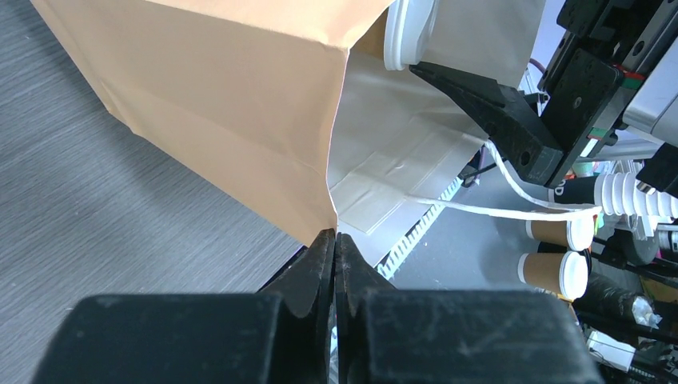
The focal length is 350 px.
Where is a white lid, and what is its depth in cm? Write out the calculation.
Position in the image: (572, 264)
Edges: (574, 252), (574, 298)
Apparent span = 298 - 252 = 46 px
Real span ≈ 8.8 cm
Distance from the camera = focal length · real span / apparent span = 350 · 8.8 / 46 = 67.0 cm
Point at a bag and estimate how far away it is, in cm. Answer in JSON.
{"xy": [222, 75], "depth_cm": 12.7}
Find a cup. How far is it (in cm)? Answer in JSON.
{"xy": [552, 271], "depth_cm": 65.5}
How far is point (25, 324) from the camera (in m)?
0.261
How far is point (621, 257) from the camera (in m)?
1.463
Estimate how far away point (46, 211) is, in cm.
26.9
